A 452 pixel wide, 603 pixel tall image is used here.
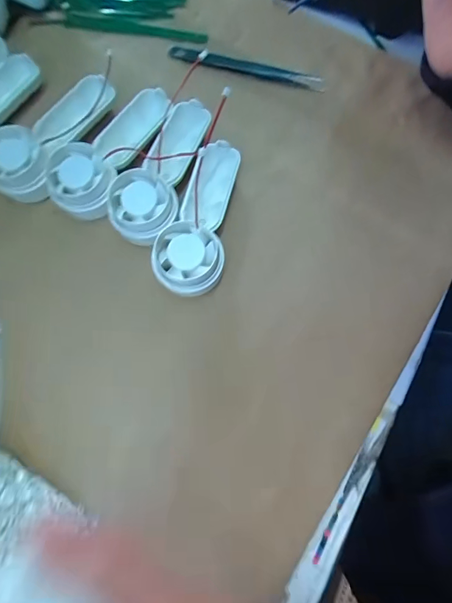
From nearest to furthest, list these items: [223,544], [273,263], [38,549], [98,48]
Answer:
[38,549] < [223,544] < [273,263] < [98,48]

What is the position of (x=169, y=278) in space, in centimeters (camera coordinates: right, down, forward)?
(-3.7, -1.5, 22.0)

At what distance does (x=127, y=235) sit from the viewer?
0.234 metres

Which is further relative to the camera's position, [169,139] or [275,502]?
[169,139]

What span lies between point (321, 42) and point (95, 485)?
48.5cm

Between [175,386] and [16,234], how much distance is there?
16.5 centimetres

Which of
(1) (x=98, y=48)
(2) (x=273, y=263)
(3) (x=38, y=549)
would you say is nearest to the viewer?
(3) (x=38, y=549)

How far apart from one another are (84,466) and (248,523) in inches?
4.27

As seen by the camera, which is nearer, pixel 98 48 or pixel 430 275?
pixel 430 275

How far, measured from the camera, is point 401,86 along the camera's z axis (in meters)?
0.273

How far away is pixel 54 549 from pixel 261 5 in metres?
0.393

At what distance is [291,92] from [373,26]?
3.68 inches

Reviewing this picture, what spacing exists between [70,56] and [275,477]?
385 millimetres

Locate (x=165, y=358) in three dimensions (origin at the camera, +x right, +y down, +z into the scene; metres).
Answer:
(-0.042, 0.040, 0.240)

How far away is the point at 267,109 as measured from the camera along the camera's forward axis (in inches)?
10.55

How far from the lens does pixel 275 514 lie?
0.207 m

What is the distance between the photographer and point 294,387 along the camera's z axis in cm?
23.2

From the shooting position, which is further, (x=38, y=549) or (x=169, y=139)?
(x=169, y=139)

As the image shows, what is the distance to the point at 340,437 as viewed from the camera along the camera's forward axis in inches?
8.64

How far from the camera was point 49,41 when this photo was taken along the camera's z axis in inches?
11.70

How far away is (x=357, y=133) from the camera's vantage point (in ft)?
0.872

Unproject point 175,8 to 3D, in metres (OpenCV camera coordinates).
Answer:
(-0.044, -0.255, 0.295)

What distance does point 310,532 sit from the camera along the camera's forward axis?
0.204m
